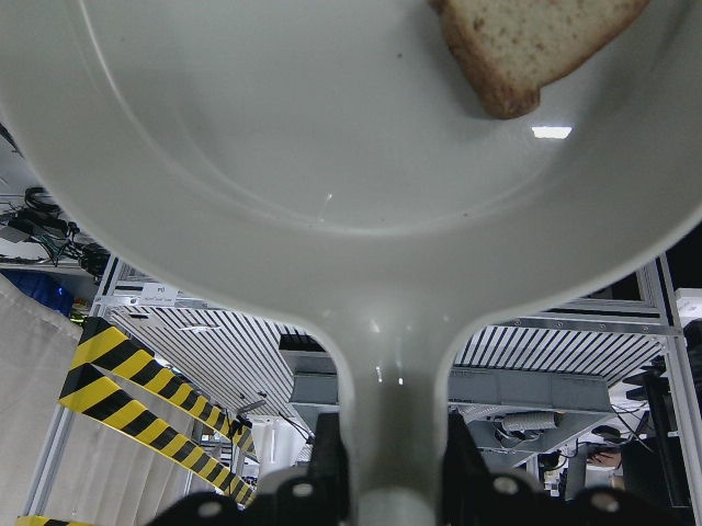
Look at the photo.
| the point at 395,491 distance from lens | 124 millimetres |
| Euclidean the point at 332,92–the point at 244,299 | 86 millimetres |
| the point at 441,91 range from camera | 183 millimetres |
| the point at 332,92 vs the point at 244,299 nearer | the point at 244,299 |
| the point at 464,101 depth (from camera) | 184 millimetres |
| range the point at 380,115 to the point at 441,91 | 23 millimetres |
